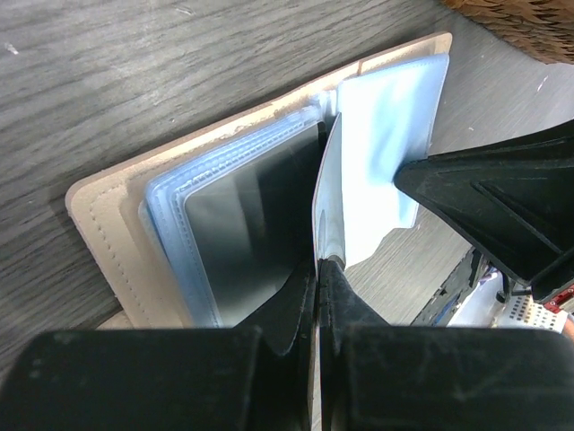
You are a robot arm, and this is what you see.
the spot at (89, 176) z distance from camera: 9 centimetres
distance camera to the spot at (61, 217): 9 centimetres
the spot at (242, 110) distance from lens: 11 centimetres
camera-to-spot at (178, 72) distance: 9 centimetres
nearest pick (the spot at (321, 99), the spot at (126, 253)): the spot at (126, 253)
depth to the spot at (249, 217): 12 centimetres
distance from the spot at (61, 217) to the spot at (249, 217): 5 centimetres
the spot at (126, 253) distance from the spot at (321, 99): 8 centimetres
